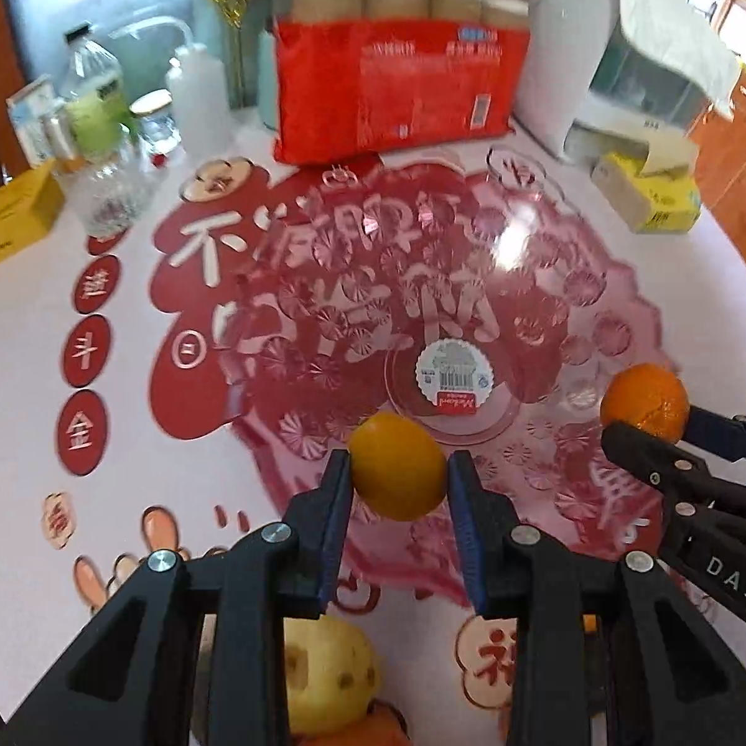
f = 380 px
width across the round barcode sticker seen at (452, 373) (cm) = 5
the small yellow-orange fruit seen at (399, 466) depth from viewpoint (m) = 0.11
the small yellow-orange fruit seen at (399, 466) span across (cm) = 4
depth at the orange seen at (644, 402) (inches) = 5
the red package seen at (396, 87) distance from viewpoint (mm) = 286
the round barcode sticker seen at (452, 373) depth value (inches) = 10
